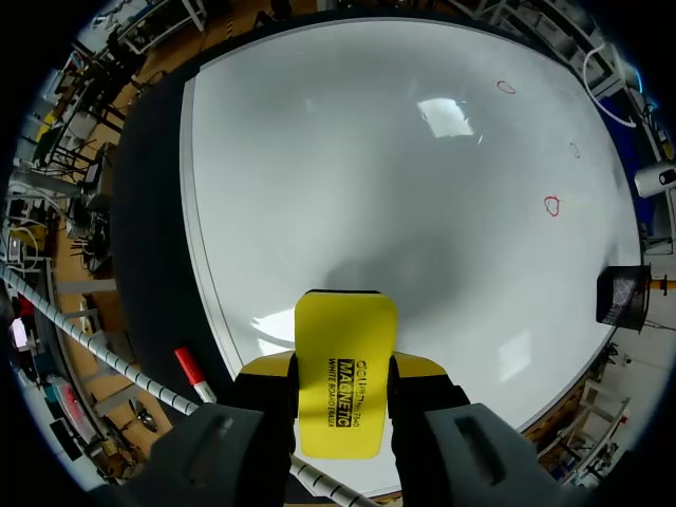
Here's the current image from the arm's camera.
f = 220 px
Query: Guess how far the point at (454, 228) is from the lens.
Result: 15.6 cm
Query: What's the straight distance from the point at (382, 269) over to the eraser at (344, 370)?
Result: 8.2 cm
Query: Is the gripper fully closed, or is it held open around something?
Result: Held open around an object
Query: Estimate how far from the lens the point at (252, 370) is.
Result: 7.8 cm
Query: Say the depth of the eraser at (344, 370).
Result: 9.1 cm
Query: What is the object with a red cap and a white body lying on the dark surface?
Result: It is a red marker pen.
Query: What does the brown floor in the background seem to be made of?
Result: Wood or wood-look flooring
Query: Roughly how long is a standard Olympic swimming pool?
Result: 50 metres
